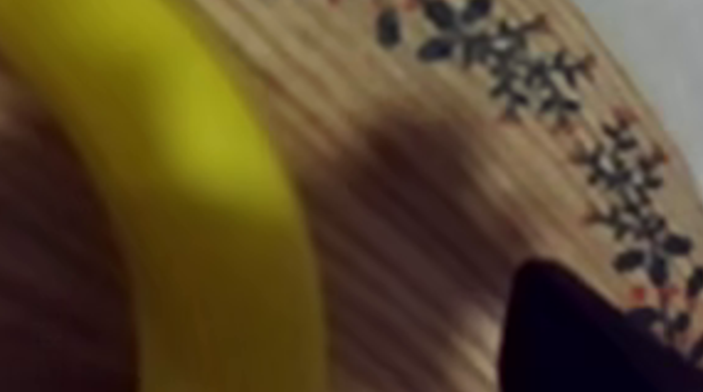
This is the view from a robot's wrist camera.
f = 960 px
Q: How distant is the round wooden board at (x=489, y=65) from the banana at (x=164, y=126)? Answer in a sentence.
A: The 3D distance between the banana at (x=164, y=126) and the round wooden board at (x=489, y=65) comes to 2.9 inches.
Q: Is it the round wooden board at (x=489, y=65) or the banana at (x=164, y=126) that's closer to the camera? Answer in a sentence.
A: Of the round wooden board at (x=489, y=65) and the banana at (x=164, y=126), nearest the camera position is the banana.
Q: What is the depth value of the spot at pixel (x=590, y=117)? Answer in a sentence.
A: As far as I can tell, the spot at pixel (x=590, y=117) is 7.7 inches from the camera.
